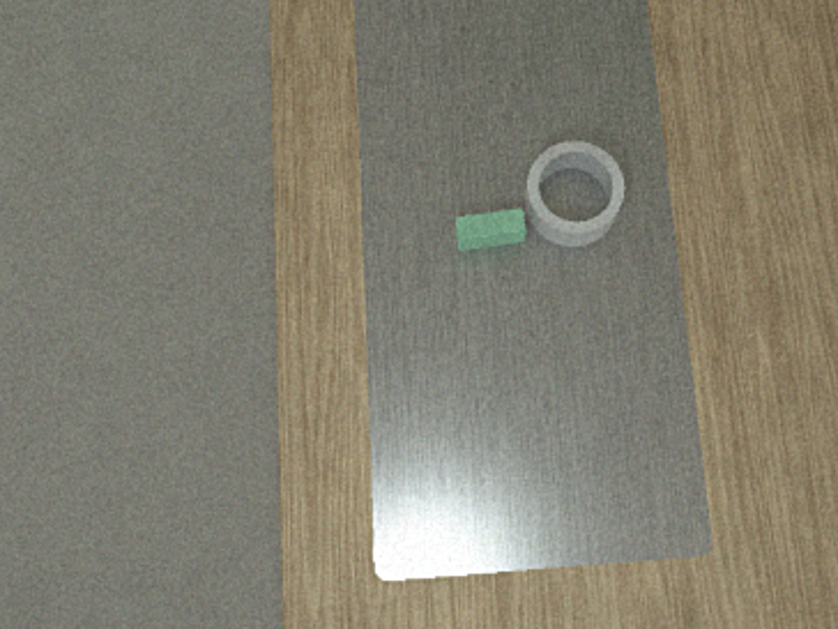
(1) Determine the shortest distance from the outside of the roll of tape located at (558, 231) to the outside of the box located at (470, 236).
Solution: 9 millimetres
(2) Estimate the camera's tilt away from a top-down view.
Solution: 13°
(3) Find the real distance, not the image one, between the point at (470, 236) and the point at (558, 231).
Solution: 89 millimetres
